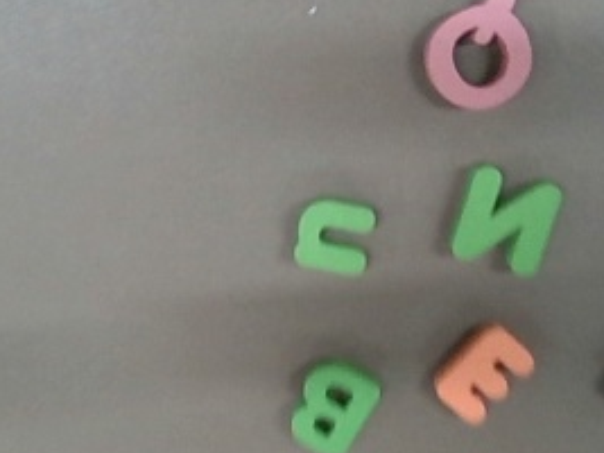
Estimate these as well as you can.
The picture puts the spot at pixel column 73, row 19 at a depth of 279 millimeters.
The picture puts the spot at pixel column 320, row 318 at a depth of 304 millimeters.
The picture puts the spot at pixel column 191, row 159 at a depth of 290 millimeters.
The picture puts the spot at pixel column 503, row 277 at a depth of 302 millimeters.
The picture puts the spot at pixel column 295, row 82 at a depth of 286 millimeters.
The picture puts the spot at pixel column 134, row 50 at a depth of 282 millimeters.
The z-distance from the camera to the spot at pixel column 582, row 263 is 302 millimeters.
